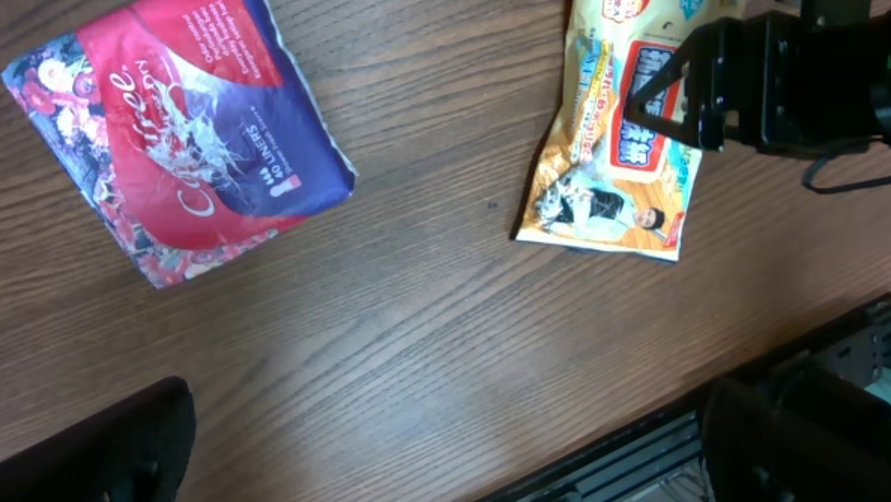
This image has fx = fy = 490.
Question: Would you say the packet at [166, 101] is less than 40 cm from the gripper's fingertips?
Answer: yes

